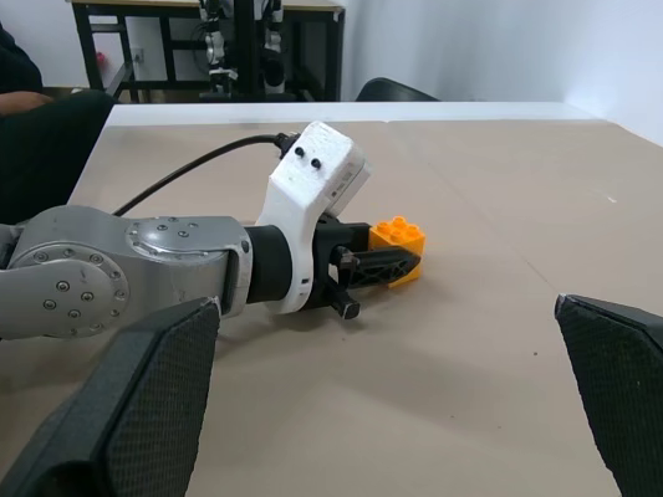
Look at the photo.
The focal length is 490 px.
Q: which is deeper pixel (268, 377) or pixel (120, 180)
A: pixel (120, 180)
Q: So which is further, pixel (60, 410) or pixel (279, 363)?
A: pixel (279, 363)
Q: If you measured straight from pixel (158, 324) to pixel (484, 384) with a ruler, what would you get (inches)? Number only.
A: 9.7
Q: What's the depth of pixel (484, 384) in this frame (inches)? Number only.
A: 11.2
Q: Which is nearer to the camera, would you say: pixel (158, 324) or pixel (290, 236)?
A: pixel (158, 324)
Q: What's the spatial distance between pixel (60, 410) and pixel (268, 377) (inches)? Number only.
A: 8.9
